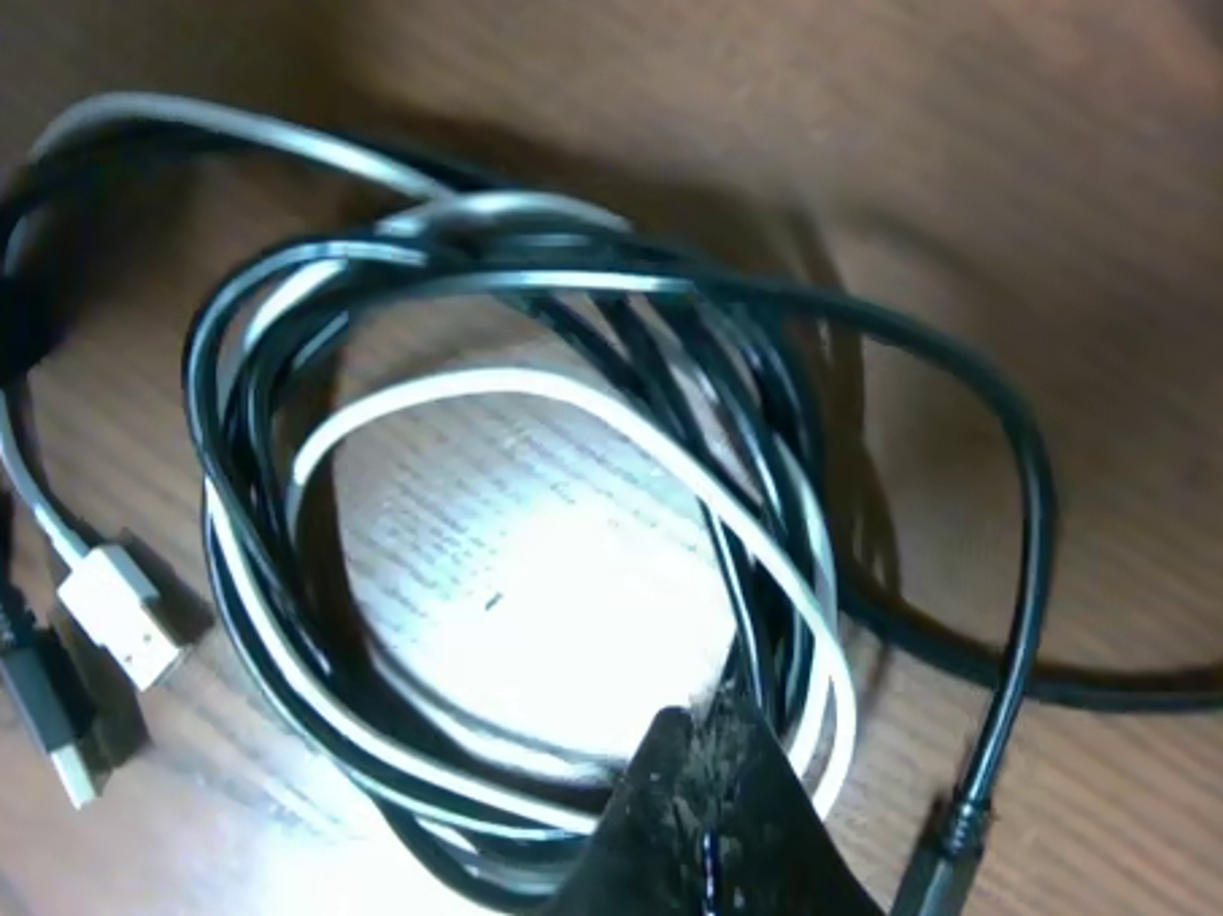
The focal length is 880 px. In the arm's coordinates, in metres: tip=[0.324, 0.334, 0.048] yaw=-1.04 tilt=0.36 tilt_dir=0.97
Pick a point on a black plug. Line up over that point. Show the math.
Black plug: pixel (938, 871)
Where the gripper would land: (732, 674)
Gap right in the picture ≈ 0.034 m
Gap up in the picture ≈ -0.034 m
Picture right, in the arm's axes = (cos(yaw), sin(yaw)) = (cos(-1.04), sin(-1.04)) = (0.506, -0.862)
Picture up, in the arm's axes = (-sin(yaw), cos(yaw)) = (0.862, 0.506)
Move = gap right * picture right + gap up * picture up = 0.034 * (0.506, -0.862) + (-0.034) * (0.862, 0.506) = (-0.012, -0.047) m
Goal = tip + move = (0.324, 0.334) + (-0.012, -0.047) = (0.312, 0.287) m
Distance to move = sqrt((-0.012)^2 + (-0.047)^2) = 0.049 m
Lined up before the move (within 0.02 m)? 0.049 >= 0.02, so no
